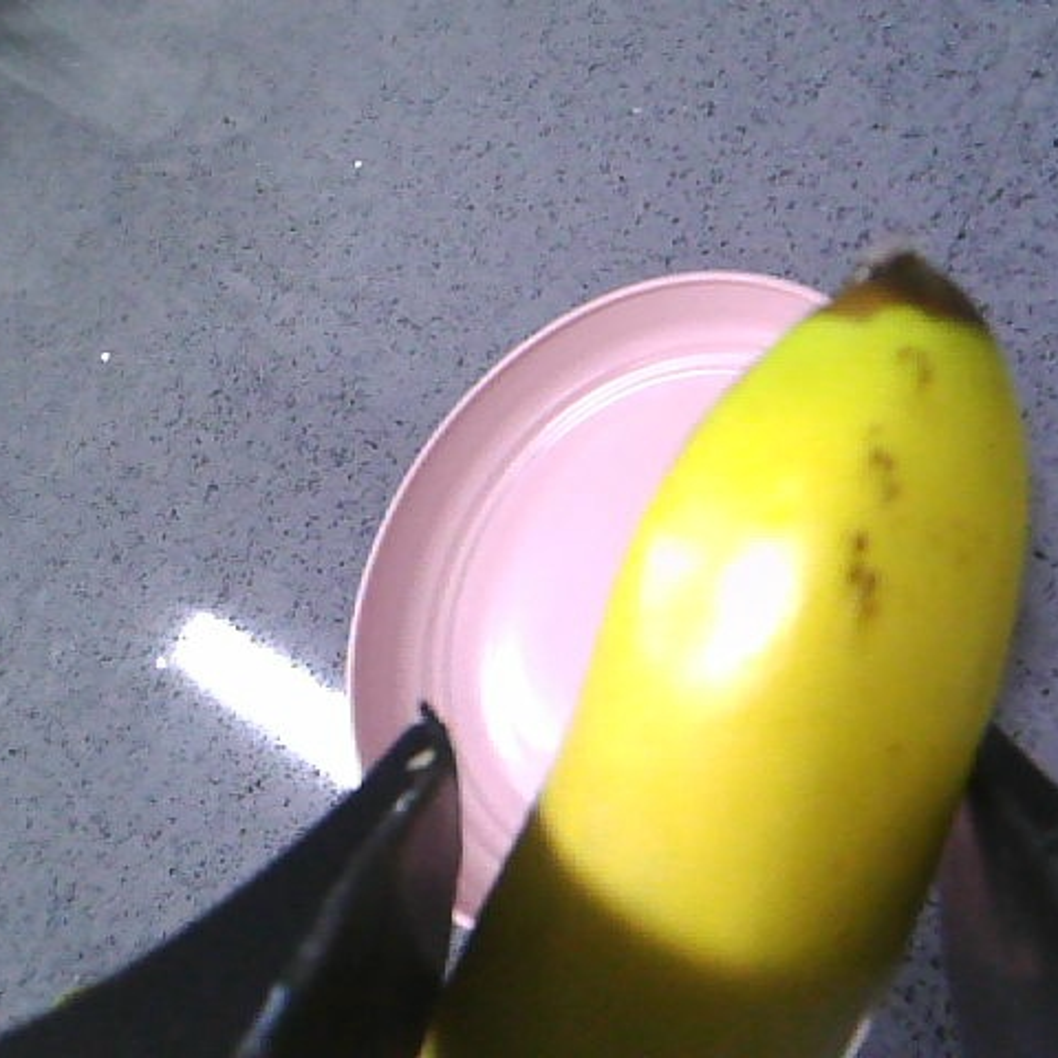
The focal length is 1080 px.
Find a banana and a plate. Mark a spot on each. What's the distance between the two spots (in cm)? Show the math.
Banana: pixel (710, 891), depth ≈ 8.9 cm
Plate: pixel (510, 523), depth ≈ 35.8 cm
Offset in the image plane ≈ 6.6 cm
Depth offset = 35.8 - 8.9 = 26.9 cm
Total distance = √(offset in the image plane² + depth offset²) = √(6.6² + 26.9²) = 27.7 cm
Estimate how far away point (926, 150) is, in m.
0.339
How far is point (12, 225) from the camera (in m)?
0.687
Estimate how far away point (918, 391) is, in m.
0.091
